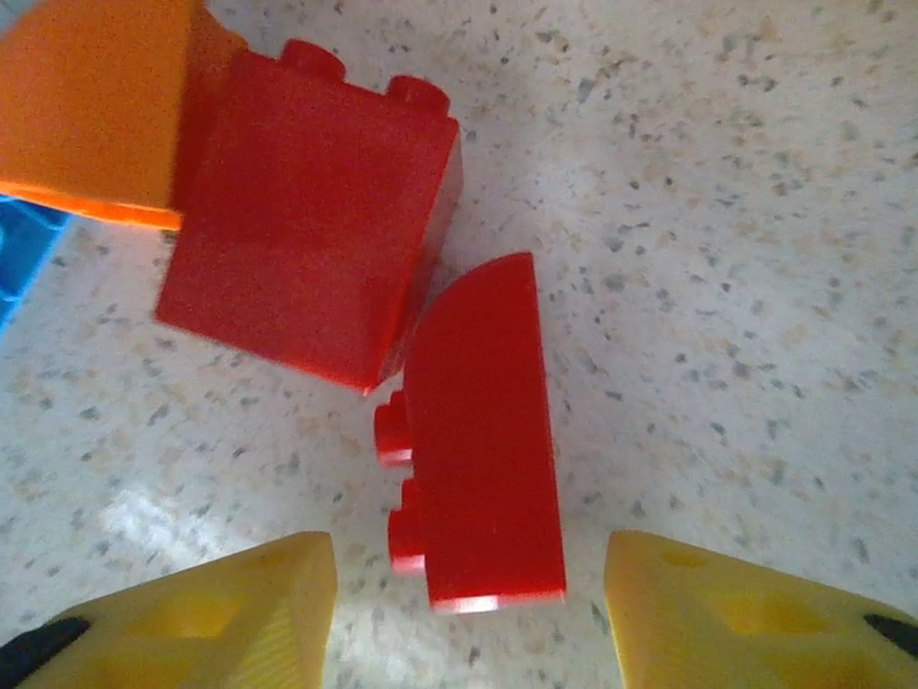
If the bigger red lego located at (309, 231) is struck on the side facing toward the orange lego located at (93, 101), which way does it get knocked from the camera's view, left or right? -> right
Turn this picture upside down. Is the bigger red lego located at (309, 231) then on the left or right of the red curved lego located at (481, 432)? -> right
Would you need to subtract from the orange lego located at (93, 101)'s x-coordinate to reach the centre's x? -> no
